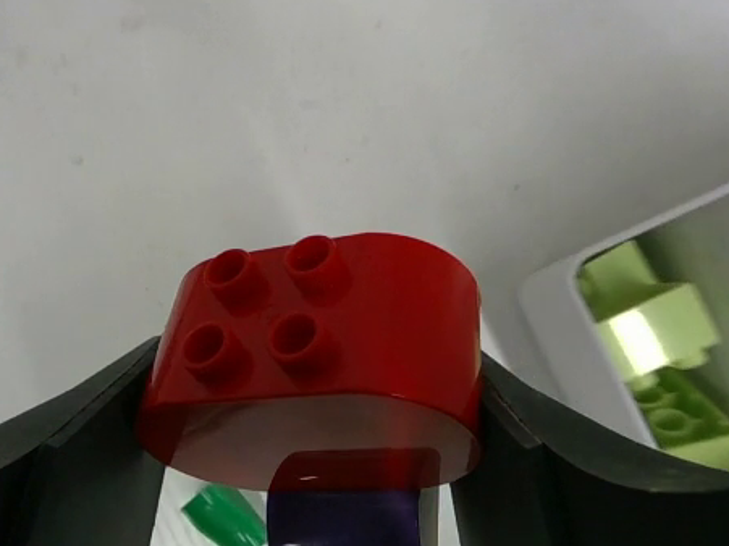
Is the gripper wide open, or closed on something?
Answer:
Closed on a red brick
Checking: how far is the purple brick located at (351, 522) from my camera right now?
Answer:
117 millimetres
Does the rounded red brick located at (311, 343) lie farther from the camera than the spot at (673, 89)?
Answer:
no
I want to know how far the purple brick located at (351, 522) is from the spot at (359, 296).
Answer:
45 millimetres
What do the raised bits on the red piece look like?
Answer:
They are four round, hollow studs arranged two by two.
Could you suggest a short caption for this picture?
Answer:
A dark gripper holds a rounded red toy brick above a pale surface, beside a tray of green bricks.
